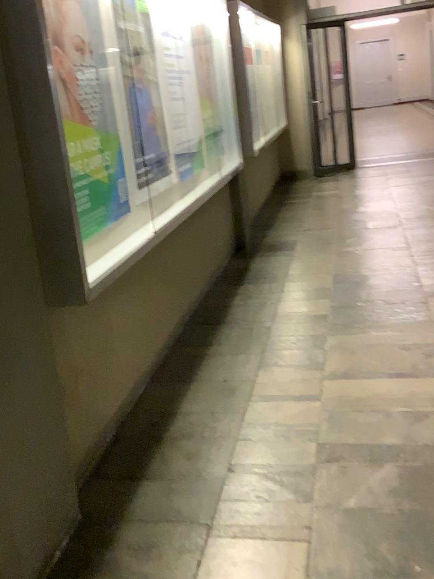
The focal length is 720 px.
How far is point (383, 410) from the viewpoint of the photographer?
10.4 ft

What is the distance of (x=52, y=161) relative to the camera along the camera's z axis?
2.45m

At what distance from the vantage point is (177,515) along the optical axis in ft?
8.42

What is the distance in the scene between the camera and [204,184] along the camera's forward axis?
4.61 m

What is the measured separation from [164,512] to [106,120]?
1711 mm

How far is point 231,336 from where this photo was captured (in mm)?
4280

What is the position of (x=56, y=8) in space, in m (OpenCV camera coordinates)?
(-0.65, -1.13, 2.78)

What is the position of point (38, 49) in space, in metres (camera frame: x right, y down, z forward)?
(-0.59, -0.80, 2.30)

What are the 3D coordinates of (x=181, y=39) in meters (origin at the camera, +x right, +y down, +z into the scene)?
(-0.22, -1.57, 4.38)

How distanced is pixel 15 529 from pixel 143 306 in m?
1.58

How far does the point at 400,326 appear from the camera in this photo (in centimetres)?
414

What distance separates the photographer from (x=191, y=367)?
390 cm

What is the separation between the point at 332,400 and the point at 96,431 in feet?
3.49

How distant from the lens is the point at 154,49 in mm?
3868

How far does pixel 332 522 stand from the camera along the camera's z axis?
2.45 meters
